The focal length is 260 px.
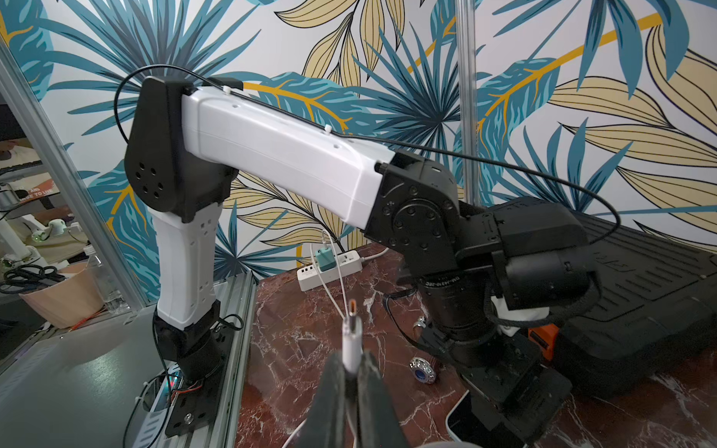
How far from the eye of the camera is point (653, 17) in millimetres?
381

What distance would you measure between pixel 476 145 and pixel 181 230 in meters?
0.785

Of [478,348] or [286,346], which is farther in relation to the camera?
[286,346]

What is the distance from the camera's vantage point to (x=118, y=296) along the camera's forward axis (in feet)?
2.163

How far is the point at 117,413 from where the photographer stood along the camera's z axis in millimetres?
421

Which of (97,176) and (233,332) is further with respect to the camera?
(97,176)

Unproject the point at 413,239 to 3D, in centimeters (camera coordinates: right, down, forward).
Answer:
(4.0, 1.0, 19.2)

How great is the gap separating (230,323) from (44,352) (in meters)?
0.488

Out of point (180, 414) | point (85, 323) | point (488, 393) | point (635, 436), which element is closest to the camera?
point (488, 393)

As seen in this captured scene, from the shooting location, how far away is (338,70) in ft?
2.087

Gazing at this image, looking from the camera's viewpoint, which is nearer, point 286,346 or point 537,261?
point 537,261

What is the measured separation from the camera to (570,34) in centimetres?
48.2

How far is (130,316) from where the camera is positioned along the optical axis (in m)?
0.659

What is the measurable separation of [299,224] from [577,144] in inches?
26.20

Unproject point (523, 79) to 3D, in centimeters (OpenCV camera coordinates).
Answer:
(37.4, -30.7, 59.1)

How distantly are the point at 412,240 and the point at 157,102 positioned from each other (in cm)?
23.2

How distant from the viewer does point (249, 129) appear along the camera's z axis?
0.687ft

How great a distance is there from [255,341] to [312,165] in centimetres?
43.8

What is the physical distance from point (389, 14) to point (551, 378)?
728 millimetres

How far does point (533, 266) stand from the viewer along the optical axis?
0.622 feet

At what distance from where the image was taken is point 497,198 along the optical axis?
77.0 cm

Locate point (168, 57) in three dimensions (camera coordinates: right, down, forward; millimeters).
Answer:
(-413, -336, 536)

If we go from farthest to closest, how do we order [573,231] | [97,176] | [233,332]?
1. [97,176]
2. [233,332]
3. [573,231]
